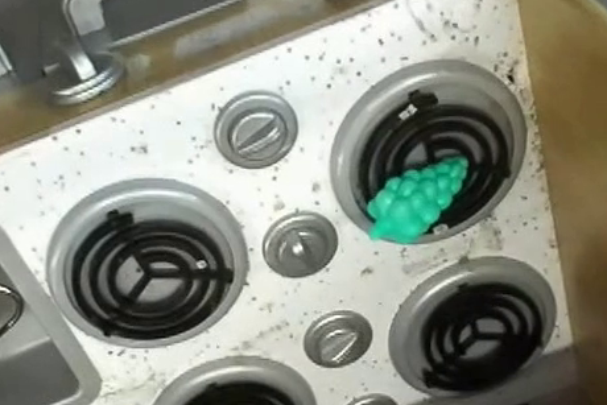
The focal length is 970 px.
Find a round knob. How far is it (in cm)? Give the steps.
Location: (255, 120)
Opposite edges: (215, 130), (296, 130)
Size in the image = 296 − 215 = 81 px
True size ≈ 5.0 cm
Depth = focal length × true size ÷ size in the image = 970 × 5.0 ÷ 81 = 59.9 cm
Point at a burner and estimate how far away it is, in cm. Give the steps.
Location: (149, 272)
Opposite edges: (70, 264), (225, 294)
Size in the image = √((225 − 70)² + (294 − 264)²) = 158 px
True size ≈ 10.6 cm
Depth = focal length × true size ÷ size in the image = 970 × 10.6 ÷ 158 = 65.1 cm
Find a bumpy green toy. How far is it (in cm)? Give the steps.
Location: (418, 193)
Opposite edges: (380, 239), (445, 160)
Size in the image = √((445 − 380)² + (239 − 160)²) = 102 px
True size ≈ 6.8 cm
Depth = focal length × true size ÷ size in the image = 970 × 6.8 ÷ 102 = 64.7 cm
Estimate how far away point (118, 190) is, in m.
0.615
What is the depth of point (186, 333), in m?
0.695
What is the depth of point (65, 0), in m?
0.667
